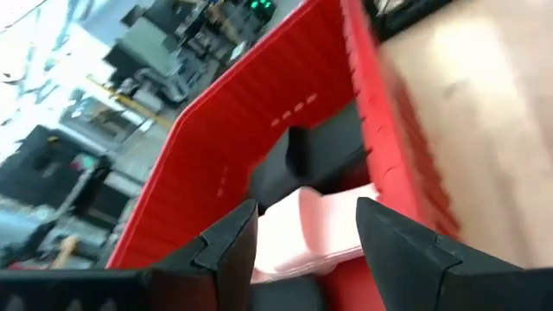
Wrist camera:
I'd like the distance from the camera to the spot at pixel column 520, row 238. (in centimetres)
26 centimetres
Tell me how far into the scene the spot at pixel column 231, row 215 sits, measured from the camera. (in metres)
0.09 metres
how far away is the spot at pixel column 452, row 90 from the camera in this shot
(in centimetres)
40 centimetres
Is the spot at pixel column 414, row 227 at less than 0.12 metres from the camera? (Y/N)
Y
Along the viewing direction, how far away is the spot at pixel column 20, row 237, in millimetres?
2370 millimetres
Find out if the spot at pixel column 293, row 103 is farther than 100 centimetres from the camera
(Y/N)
N
